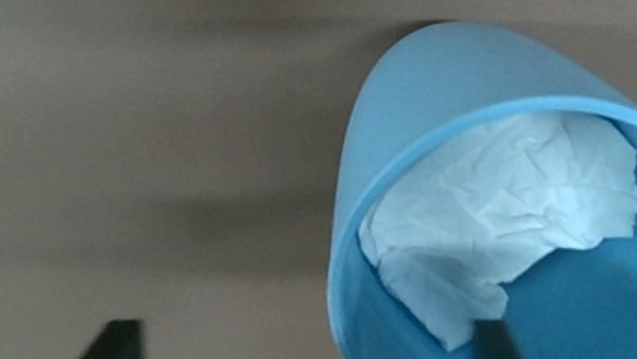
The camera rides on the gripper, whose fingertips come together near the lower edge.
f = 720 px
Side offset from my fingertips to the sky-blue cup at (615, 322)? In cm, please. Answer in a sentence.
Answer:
In the left-right direction, the sky-blue cup at (615, 322) is displaced from the claw by 7.1 cm right.
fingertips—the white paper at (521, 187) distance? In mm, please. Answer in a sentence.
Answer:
From the fingertips, the distance to the white paper at (521, 187) comes to 67 mm.
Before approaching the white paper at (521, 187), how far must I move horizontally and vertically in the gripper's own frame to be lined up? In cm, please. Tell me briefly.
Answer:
Shift 5.4 cm right and 3.2 cm up.
